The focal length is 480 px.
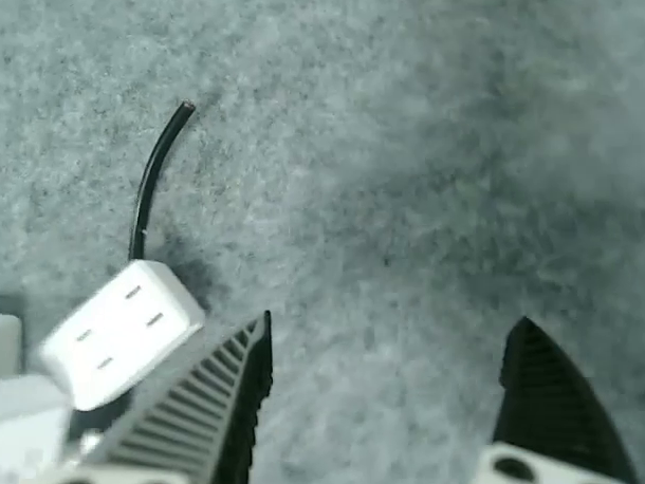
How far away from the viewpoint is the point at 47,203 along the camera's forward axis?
0.173 metres

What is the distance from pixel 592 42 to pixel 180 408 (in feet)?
0.477

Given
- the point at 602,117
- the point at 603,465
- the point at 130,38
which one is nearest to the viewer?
the point at 603,465

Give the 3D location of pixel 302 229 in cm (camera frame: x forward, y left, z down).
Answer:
(15.4, 0.6, -0.4)

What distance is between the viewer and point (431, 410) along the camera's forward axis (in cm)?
14.8

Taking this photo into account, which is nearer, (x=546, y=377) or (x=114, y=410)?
(x=546, y=377)

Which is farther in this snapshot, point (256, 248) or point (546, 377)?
point (256, 248)

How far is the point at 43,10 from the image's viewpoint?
0.173 m

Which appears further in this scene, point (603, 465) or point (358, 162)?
point (358, 162)

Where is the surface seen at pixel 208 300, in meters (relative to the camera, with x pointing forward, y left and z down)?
(0.160, 0.038, 0.020)

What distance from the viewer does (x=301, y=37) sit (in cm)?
15.4

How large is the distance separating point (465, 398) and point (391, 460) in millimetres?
31

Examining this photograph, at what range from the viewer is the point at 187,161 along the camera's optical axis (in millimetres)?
162

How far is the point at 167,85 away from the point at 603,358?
16.3 centimetres

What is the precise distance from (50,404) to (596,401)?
0.135 meters

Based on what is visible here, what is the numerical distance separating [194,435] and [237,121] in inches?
4.19

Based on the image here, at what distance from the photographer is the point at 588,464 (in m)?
0.074

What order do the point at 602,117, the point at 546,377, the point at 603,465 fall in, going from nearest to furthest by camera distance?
the point at 603,465
the point at 546,377
the point at 602,117

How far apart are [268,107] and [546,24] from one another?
0.087 m

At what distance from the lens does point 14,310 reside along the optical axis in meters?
0.174

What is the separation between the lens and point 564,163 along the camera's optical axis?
0.140 metres

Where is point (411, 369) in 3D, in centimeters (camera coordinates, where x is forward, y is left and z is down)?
(14.9, -2.8, 4.0)

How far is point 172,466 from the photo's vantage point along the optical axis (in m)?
0.076
